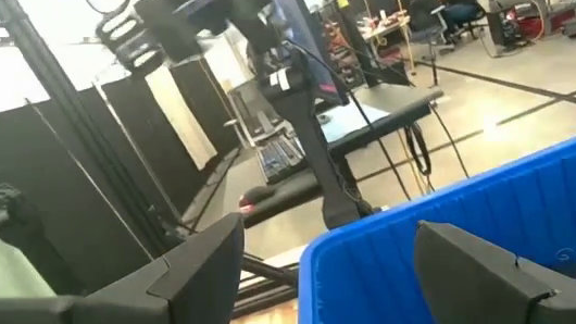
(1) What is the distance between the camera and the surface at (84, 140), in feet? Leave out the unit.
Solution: 2.0
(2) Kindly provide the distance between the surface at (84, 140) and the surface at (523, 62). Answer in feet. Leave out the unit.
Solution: 14.5
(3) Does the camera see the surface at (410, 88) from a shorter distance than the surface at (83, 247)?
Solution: yes
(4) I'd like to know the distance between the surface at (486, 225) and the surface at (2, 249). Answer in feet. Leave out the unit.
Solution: 8.4
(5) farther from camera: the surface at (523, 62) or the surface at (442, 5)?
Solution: surface at (442, 5)
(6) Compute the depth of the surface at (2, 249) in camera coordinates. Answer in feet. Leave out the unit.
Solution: 6.8
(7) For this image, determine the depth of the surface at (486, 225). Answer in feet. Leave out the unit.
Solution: 1.5
